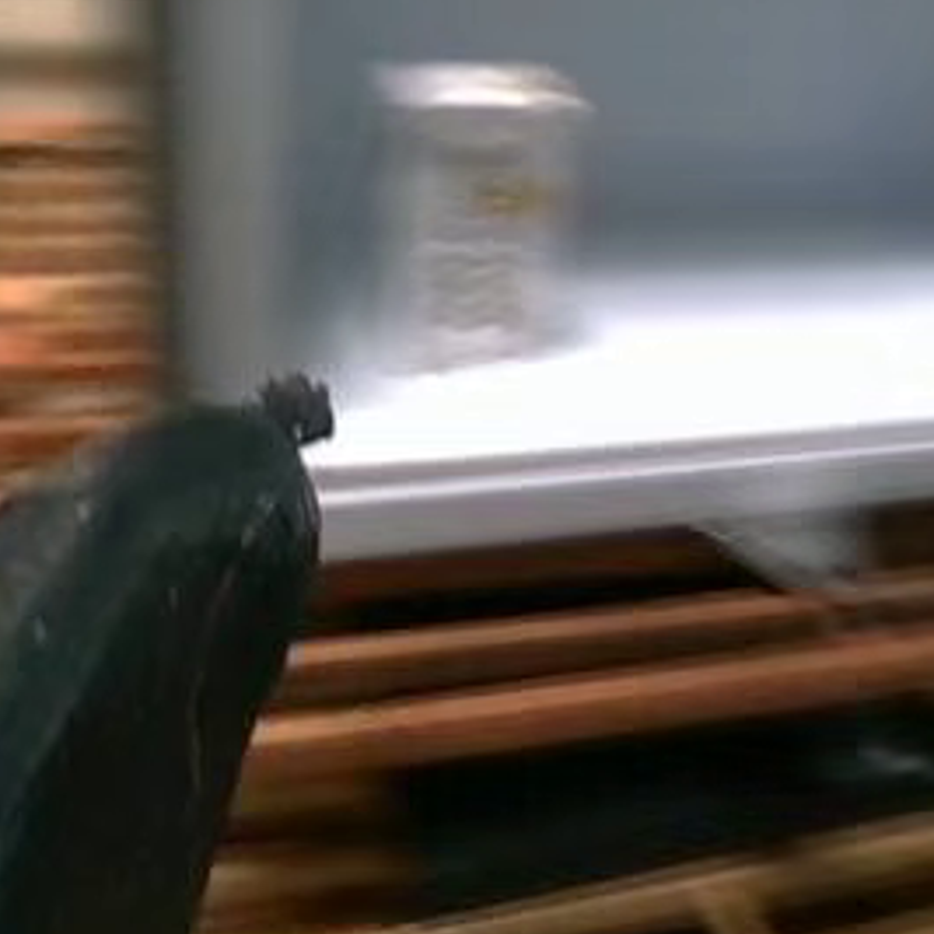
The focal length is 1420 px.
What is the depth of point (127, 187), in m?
0.367
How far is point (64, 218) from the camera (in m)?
0.642
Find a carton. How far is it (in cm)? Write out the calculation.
Pixel: (477, 208)
Edge pixels: (472, 361), (483, 64)
Apparent span = √((483 - 472)² + (361 - 64)²) = 297 px
Physical span ≈ 9.9 cm
Distance = focal length × physical span / apparent span = 1420 × 9.9 / 297 = 47.3 cm
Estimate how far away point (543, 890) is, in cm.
54.0
